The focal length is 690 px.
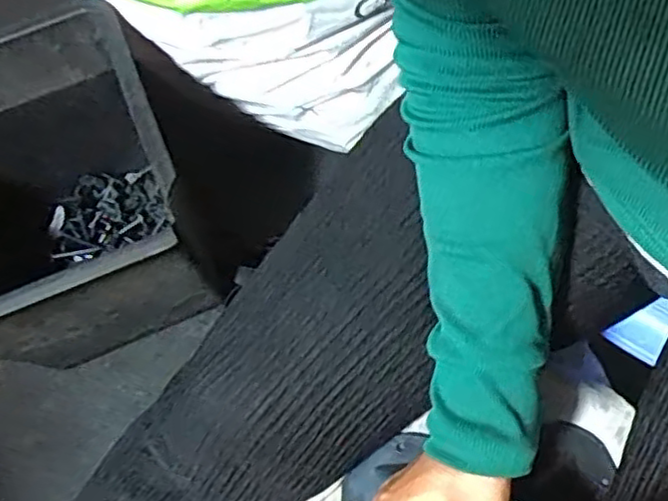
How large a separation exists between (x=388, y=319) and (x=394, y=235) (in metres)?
0.050

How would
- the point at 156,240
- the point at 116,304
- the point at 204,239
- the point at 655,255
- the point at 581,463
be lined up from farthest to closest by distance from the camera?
the point at 204,239
the point at 116,304
the point at 156,240
the point at 581,463
the point at 655,255

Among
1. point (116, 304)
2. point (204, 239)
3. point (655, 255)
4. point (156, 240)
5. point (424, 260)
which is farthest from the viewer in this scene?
point (204, 239)

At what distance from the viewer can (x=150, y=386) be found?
797 millimetres

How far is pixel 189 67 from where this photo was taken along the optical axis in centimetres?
69.3

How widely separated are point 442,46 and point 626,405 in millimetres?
284

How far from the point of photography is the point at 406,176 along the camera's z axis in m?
0.418

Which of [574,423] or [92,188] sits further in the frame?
[92,188]

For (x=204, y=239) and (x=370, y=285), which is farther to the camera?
(x=204, y=239)

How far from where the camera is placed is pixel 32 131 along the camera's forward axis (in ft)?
2.542

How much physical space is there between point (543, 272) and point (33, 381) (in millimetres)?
624

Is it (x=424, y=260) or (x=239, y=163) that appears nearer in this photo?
(x=424, y=260)

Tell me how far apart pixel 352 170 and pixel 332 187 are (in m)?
0.019

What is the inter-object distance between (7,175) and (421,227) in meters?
0.549

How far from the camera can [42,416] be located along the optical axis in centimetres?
79.6

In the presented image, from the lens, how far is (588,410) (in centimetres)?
45.9

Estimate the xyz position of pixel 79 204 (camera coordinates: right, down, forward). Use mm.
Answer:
(-293, -53, 853)

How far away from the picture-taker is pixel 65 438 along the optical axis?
801 millimetres

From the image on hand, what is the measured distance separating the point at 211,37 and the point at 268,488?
397 mm

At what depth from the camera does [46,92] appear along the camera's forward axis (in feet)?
2.450

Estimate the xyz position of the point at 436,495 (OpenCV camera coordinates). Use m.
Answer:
(0.056, 0.132, 0.366)

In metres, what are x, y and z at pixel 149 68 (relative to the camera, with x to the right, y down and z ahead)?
(-0.166, -0.166, 0.664)

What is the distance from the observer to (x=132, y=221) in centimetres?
84.3
